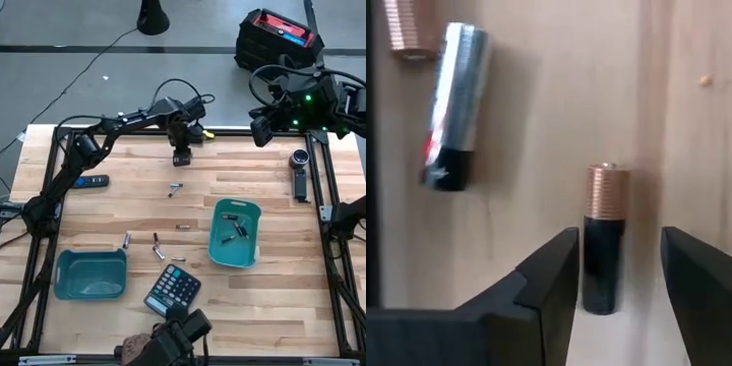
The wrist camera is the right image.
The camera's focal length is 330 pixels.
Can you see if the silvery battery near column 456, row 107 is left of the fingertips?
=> yes
